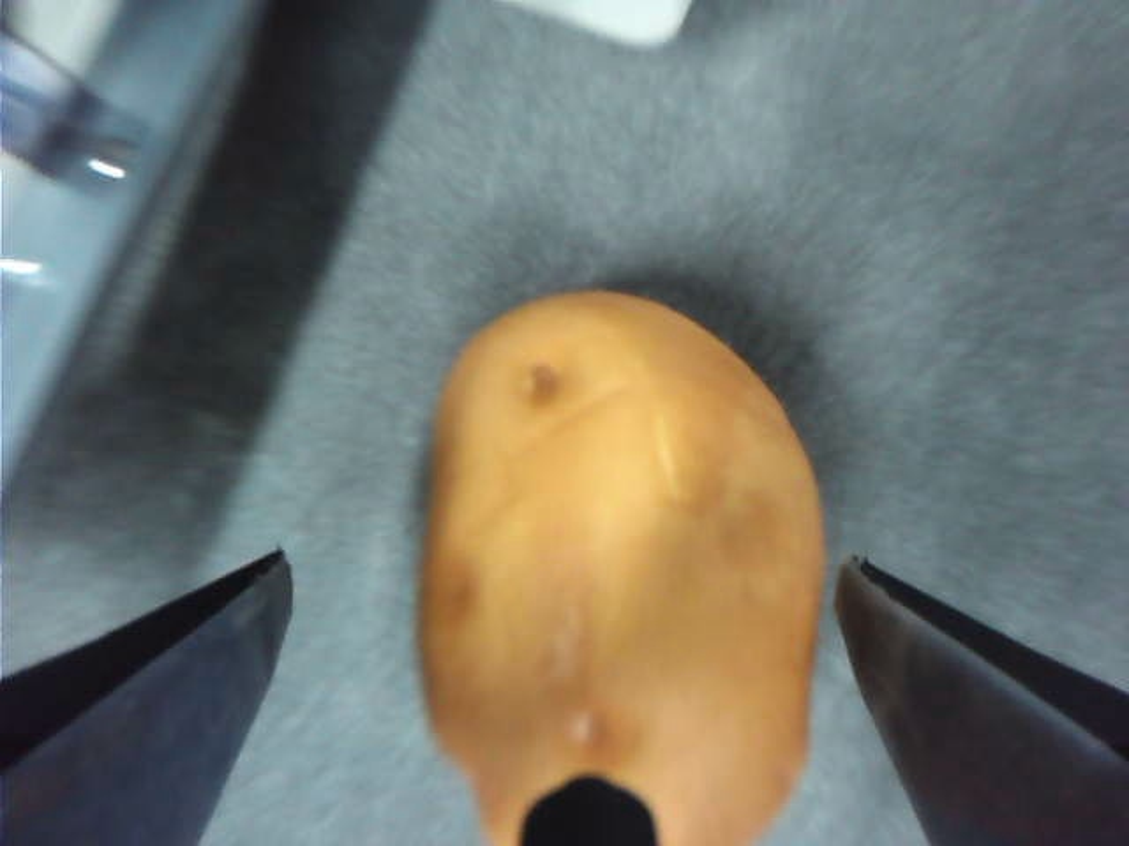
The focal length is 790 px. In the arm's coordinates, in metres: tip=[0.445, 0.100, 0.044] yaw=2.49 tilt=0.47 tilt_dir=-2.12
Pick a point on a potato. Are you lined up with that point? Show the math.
Potato: pixel (625, 550)
Going straight down, the gripper lands at: (577, 573)
Error right in the picture ≈ 0.007 m
Error up in the picture ≈ 0.005 m
Picture right, in the arm's axes = (cos(yaw), sin(yaw)) = (cos(2.49), sin(2.49)) = (-0.795, 0.606)
Picture up, in the arm's axes = (-sin(yaw), cos(yaw)) = (-0.606, -0.795)
Move = error right * picture right + error up * picture up = 0.007 * (-0.795, 0.606) + 0.005 * (-0.606, -0.795) = (-0.009, 0.000) m
Target = tip + move = (0.445, 0.100) + (-0.009, 0.000) = (0.436, 0.100) m
Distance to move = sqrt((-0.009)^2 + 0.000^2) = 0.009 m
Lined up (within 0.02 m)? 0.009 < 0.02, so yes
